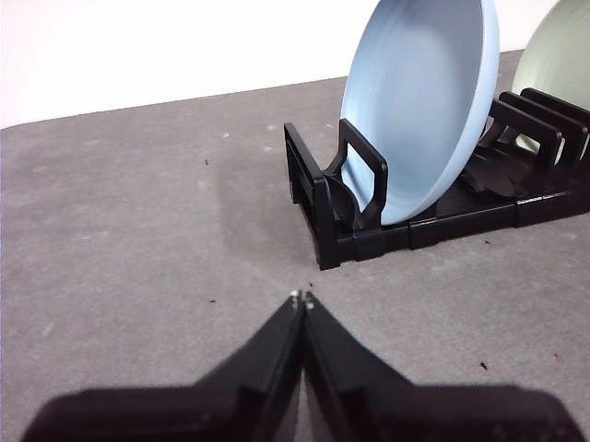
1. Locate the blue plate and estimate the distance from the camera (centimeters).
424,105, 33.0 cm
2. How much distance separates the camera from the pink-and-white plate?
I can't see the pink-and-white plate here.
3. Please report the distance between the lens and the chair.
I can't find the chair in this picture.
